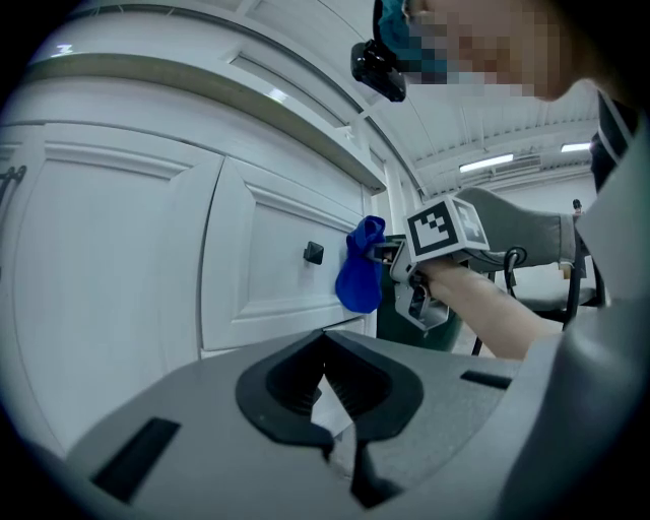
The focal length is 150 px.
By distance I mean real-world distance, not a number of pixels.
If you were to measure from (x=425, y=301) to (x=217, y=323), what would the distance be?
25.3cm

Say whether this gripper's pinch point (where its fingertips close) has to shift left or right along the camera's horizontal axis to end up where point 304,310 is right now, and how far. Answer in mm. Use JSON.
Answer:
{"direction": "left", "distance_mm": 34}

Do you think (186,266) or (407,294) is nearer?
(186,266)

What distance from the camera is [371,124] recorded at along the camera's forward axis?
1861mm

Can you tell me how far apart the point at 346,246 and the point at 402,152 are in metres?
3.10

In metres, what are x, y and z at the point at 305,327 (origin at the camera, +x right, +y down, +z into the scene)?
(-0.025, 0.098, 0.210)

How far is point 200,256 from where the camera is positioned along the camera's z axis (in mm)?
132

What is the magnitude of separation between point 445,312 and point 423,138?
11.004ft

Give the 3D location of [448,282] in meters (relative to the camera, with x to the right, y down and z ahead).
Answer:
(0.154, 0.028, 0.155)

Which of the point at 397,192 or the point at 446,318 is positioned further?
the point at 397,192

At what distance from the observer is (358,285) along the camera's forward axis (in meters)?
0.27

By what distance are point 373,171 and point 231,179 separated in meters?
0.32

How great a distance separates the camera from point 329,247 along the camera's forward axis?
26.9 centimetres

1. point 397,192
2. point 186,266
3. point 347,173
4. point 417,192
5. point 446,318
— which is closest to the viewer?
point 186,266

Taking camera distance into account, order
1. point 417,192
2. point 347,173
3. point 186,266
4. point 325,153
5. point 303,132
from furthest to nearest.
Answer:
1. point 417,192
2. point 347,173
3. point 325,153
4. point 303,132
5. point 186,266

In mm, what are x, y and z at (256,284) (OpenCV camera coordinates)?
(-80, 30, 175)

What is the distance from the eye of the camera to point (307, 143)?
0.799 feet

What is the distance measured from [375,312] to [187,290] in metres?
0.36

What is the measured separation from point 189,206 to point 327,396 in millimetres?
359

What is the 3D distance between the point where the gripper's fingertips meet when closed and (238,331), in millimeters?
112

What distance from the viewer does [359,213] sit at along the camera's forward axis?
1.115 ft

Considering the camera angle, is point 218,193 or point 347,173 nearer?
point 218,193

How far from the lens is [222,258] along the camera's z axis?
14.7 cm

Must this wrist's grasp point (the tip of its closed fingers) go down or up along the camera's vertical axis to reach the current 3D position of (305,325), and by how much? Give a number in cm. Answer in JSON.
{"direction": "down", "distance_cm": 4.2}

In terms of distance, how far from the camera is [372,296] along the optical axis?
0.913 feet

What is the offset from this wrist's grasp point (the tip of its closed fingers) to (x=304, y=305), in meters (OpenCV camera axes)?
(-0.035, 0.013, 0.107)

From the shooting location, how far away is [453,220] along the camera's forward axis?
5.14 inches
